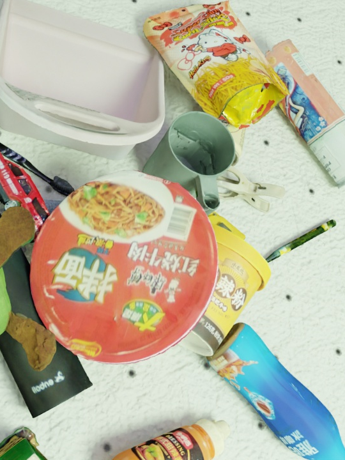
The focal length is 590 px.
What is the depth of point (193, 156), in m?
0.666
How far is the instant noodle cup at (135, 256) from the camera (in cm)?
59.3
